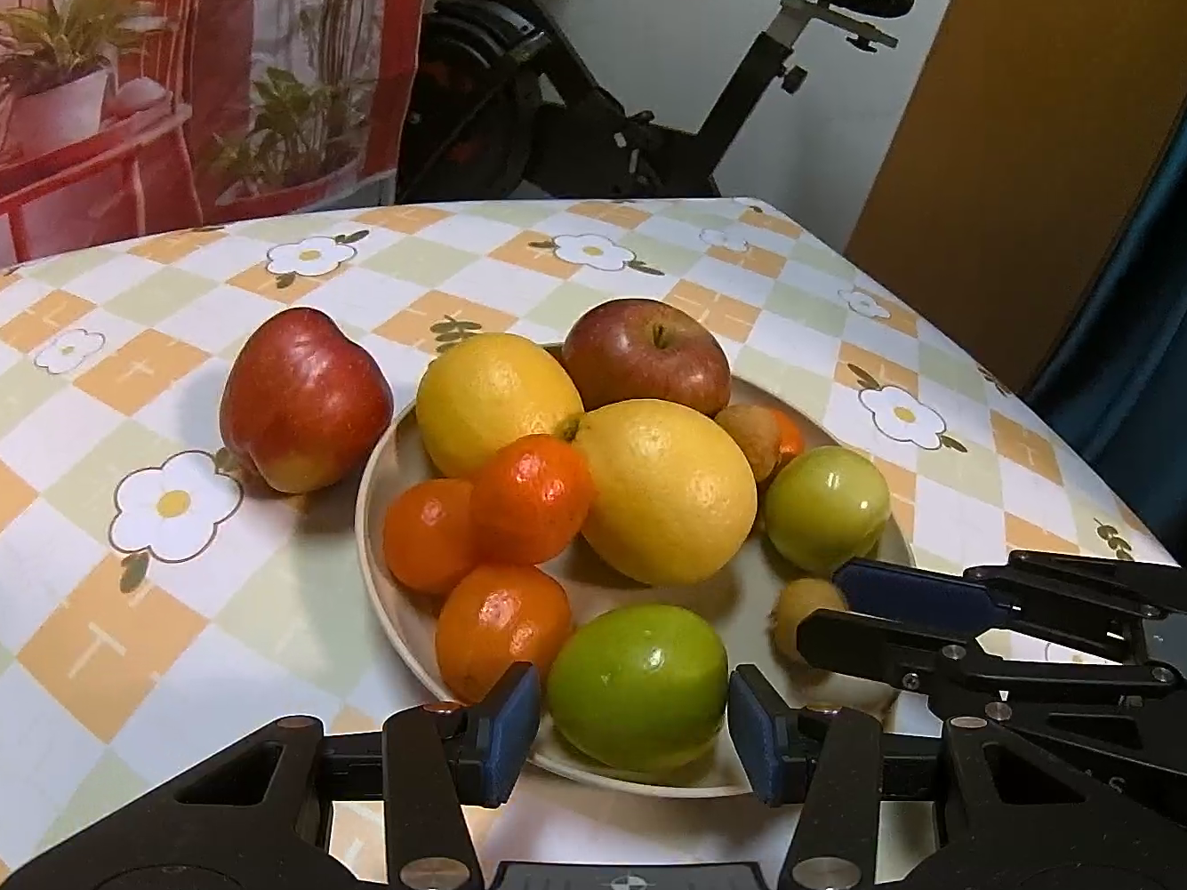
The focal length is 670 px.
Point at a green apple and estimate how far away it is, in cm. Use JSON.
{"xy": [640, 686], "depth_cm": 13.8}
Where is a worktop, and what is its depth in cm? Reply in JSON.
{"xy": [67, 633], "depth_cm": 15.0}
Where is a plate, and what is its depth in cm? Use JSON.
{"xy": [369, 539], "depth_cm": 17.9}
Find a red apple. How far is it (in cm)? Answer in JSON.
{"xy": [304, 397], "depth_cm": 18.6}
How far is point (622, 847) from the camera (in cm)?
15.9
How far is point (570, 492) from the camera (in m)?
0.174
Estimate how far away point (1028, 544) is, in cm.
29.8
